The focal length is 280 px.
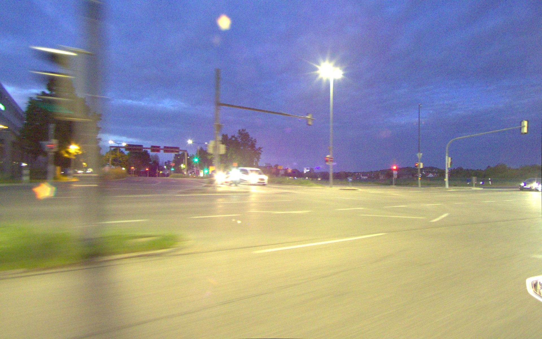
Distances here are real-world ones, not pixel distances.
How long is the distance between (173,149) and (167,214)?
67277 mm

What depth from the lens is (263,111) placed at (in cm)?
2098

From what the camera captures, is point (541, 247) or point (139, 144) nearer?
point (541, 247)

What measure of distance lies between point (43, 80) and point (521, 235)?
10906 mm

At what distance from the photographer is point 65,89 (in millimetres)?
4592

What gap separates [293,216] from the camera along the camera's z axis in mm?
9124

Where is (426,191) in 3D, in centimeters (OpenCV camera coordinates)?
(1404, 172, 2540)

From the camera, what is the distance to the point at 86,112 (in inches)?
188

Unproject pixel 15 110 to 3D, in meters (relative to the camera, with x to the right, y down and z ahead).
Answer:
(-56.38, -12.73, 60.74)

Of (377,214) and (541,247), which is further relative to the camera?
(377,214)

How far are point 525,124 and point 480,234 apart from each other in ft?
92.4

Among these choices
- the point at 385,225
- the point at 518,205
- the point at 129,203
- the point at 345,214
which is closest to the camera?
the point at 385,225

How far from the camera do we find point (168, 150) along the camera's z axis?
237 ft

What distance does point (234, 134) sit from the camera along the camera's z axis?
64968 mm

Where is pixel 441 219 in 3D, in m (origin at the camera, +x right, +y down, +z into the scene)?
(5.67, 1.55, 9.34)

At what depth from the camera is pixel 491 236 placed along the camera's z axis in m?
6.98

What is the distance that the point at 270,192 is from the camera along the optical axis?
18.8 metres

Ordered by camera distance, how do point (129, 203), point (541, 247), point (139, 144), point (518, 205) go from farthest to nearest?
point (139, 144), point (518, 205), point (129, 203), point (541, 247)

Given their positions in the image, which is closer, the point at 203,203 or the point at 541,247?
the point at 541,247

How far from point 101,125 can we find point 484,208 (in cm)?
1571

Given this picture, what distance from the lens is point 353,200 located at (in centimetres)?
1541

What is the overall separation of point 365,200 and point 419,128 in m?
35.9

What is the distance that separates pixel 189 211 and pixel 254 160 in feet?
196
